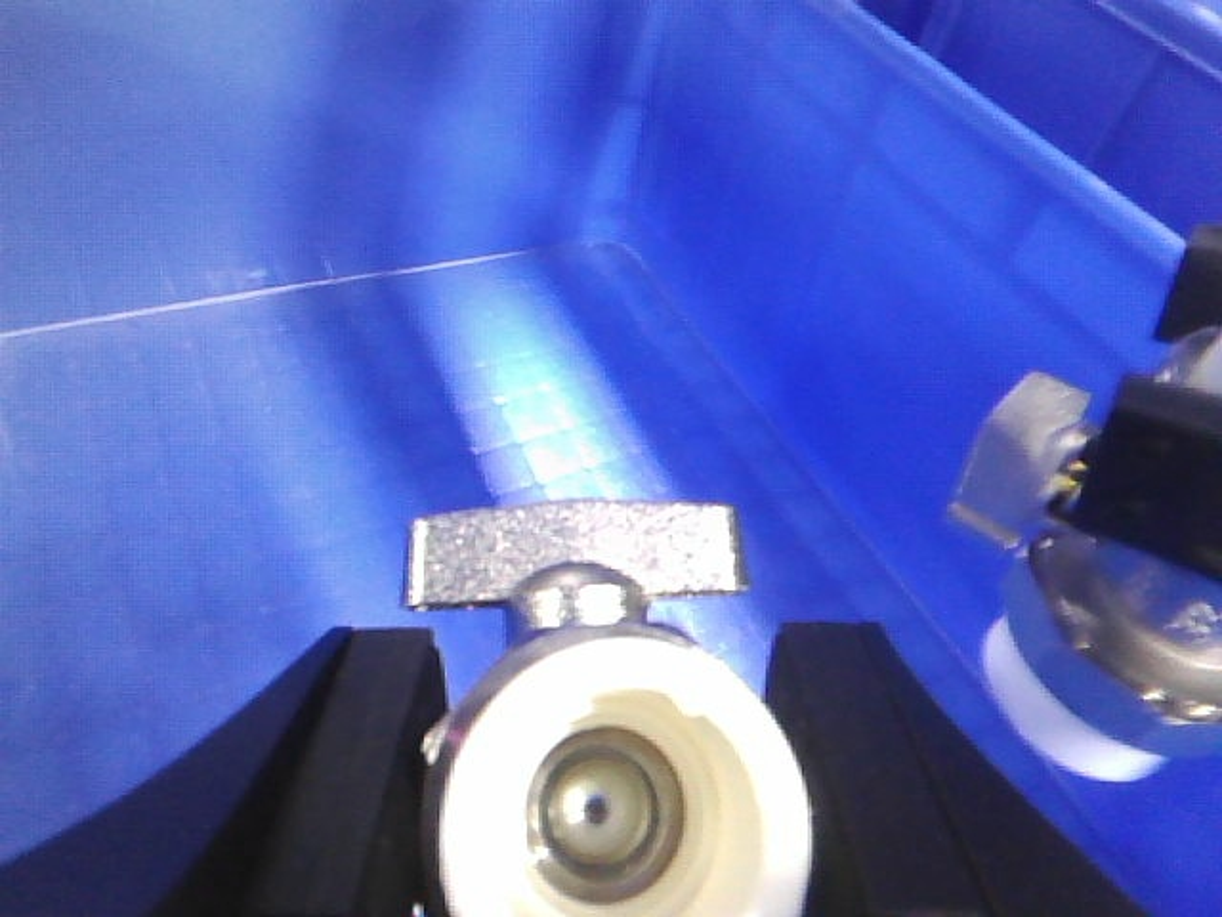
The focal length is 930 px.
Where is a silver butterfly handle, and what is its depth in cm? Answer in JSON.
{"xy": [573, 554], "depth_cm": 10.4}
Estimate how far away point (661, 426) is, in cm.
38.1
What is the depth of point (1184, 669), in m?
0.18
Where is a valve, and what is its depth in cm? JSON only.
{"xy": [613, 784], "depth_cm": 8.9}
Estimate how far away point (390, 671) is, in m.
0.10
